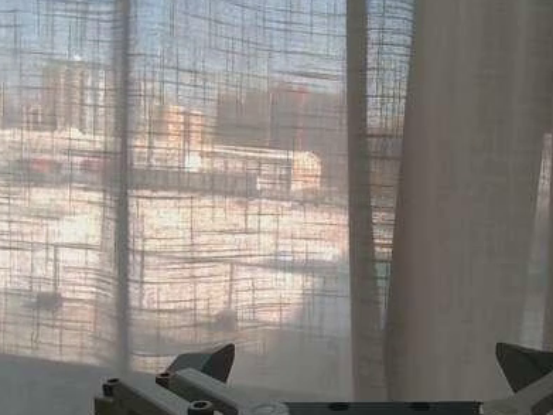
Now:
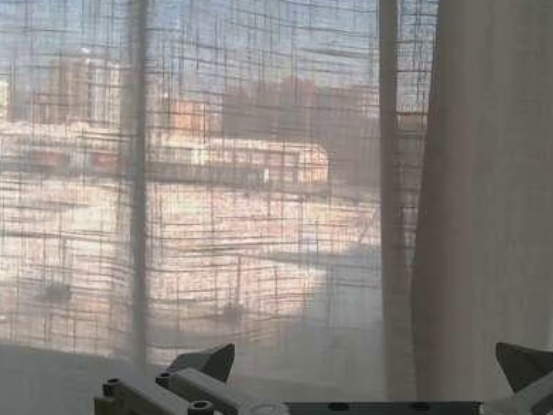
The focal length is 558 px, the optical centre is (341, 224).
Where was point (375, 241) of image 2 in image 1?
[347, 253]
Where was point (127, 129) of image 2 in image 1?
[111, 148]
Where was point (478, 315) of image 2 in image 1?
[445, 323]
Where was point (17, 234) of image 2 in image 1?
[6, 247]
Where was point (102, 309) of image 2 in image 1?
[88, 319]
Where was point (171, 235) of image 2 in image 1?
[153, 249]
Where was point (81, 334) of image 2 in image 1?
[67, 343]
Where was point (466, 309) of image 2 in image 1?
[433, 318]
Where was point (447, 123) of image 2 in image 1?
[414, 142]
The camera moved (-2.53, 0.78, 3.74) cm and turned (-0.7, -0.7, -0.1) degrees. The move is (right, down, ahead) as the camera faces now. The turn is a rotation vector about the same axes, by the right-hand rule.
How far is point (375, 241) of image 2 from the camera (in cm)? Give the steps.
Same point in image 1: (347, 253)
Lens distortion: small
Without the rotation = (347, 253) rotated by (0.7, 0.7, 0.1) degrees = (354, 246)
Disparity in x = 354 − 375 = -21 px
Pixels from centre = 354 − 341 = 13 px
Depth = (focal length × move right − pixels from centre × move ahead) ÷ disparity = (558 × (-2.53) − 13 × 3.74) ÷ (-21) = (-1411.74 − 48.62) ÷ (-21) = -1460.36 ÷ (-21) = 69.5 cm
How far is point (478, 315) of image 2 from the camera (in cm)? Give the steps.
Same point in image 1: (445, 323)
Lens distortion: small
Without the rotation = (445, 323) rotated by (0.7, 0.7, 0.1) degrees = (452, 316)
Disparity in x = 452 − 478 = -26 px
Pixels from centre = 452 − 341 = 111 px
Depth = (focal length × move right − pixels from centre × move ahead) ÷ disparity = (558 × (-2.53) − 111 × 3.74) ÷ (-26) = (-1411.74 − 415.14) ÷ (-26) = -1826.88 ÷ (-26) = 70.3 cm
